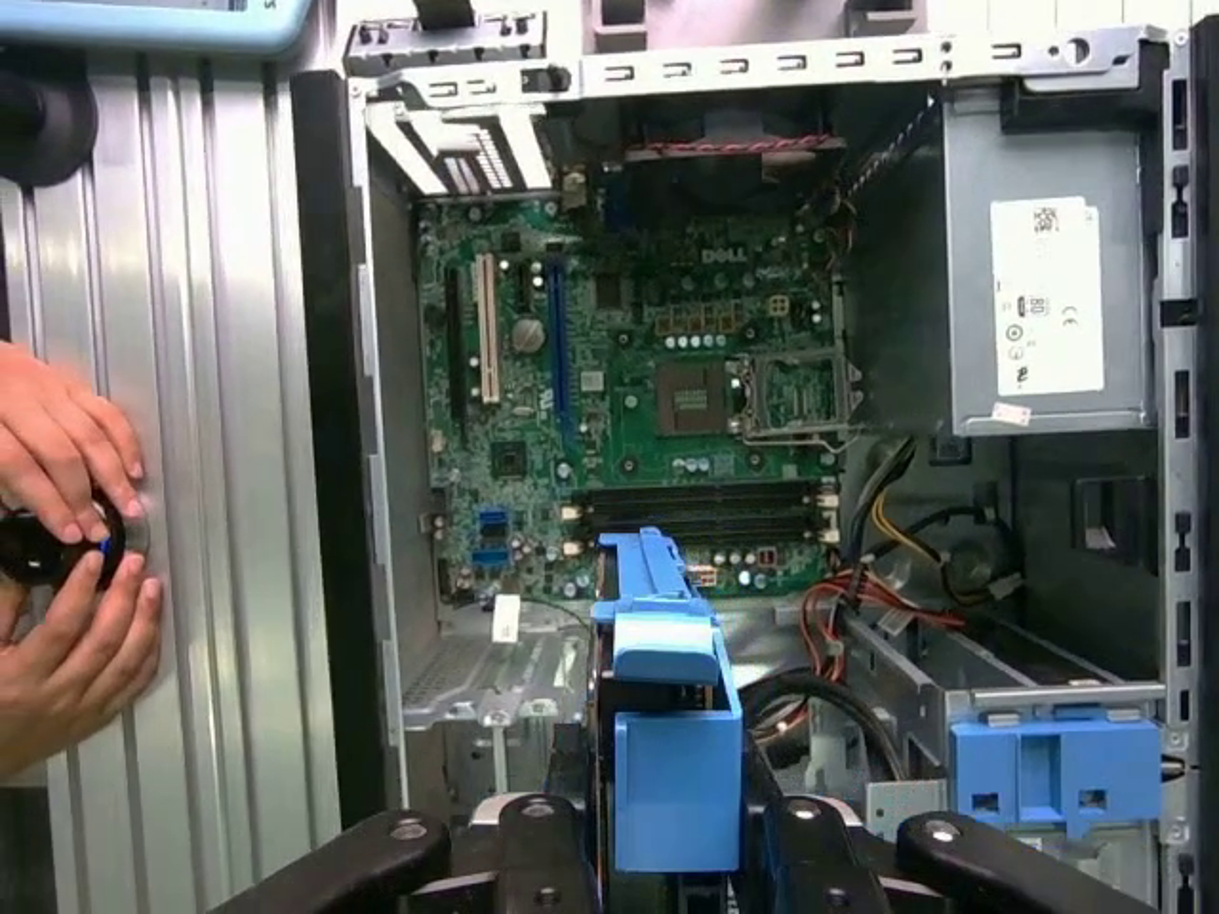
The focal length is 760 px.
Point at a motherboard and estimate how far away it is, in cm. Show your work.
Pixel: (629, 379)
Opposite edges: (428, 403), (850, 393)
Size in the image = sqrt((850 - 428)^2 + (403 - 393)^2) = 422 px
Real size: about 24.6 cm
Distance from the camera = focal length * real size / size in the image = 760 * 24.6 / 422 = 44.3 cm
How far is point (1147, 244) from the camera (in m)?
0.297
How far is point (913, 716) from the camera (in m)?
0.346
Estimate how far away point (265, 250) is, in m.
0.469
